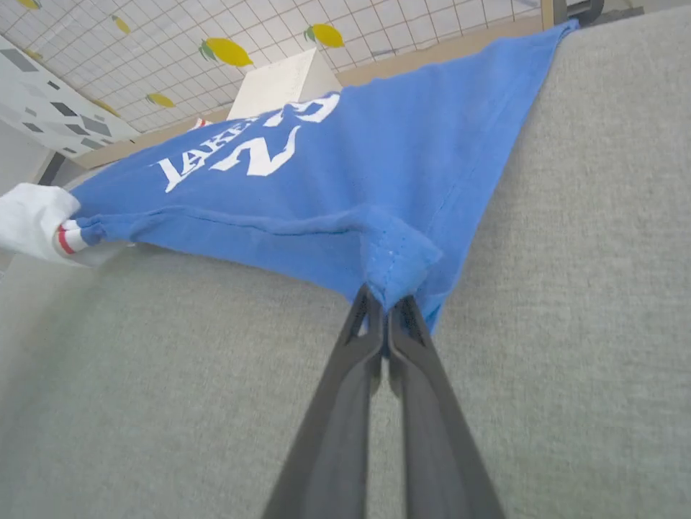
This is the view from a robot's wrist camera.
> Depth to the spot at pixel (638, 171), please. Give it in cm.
15.2 cm
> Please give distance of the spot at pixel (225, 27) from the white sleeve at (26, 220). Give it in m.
0.731 m
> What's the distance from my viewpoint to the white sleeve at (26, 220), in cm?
26.3 cm
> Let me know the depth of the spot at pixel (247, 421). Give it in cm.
19.6 cm
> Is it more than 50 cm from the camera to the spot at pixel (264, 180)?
No
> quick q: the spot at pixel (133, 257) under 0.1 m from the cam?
No
